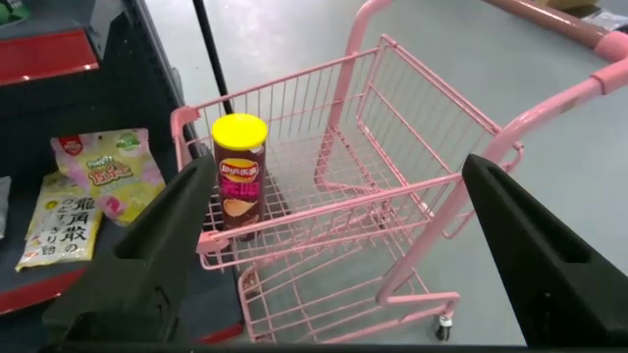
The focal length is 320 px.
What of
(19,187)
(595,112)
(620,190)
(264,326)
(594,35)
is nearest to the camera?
(594,35)

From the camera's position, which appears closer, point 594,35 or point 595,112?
point 594,35

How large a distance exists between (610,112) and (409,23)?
1.488 meters

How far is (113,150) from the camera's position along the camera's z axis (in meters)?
0.578

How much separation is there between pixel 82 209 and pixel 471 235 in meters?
1.183

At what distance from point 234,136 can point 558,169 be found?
1606mm

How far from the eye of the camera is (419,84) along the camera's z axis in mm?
1959

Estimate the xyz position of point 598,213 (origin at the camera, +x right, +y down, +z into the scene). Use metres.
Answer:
(1.157, 0.146, 1.288)

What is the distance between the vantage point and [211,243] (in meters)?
0.384

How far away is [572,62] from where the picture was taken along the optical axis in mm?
2118

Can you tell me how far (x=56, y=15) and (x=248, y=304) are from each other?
82.8cm

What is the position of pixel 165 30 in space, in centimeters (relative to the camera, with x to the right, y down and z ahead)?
(-100.9, -101.7, 223.5)

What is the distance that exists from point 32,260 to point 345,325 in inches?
30.96

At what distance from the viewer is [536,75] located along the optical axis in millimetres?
2027

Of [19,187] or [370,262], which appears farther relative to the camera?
[370,262]

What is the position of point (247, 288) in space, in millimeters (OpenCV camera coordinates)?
(-189, 337, 970)

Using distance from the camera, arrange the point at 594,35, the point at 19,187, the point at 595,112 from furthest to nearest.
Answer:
the point at 595,112, the point at 19,187, the point at 594,35

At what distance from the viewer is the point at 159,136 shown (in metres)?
0.795

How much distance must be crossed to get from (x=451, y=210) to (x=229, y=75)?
6.043 feet

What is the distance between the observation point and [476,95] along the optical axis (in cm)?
191.1

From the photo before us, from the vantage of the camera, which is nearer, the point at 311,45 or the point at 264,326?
the point at 264,326

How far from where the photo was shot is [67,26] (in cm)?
35.3

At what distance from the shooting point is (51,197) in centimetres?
69.1
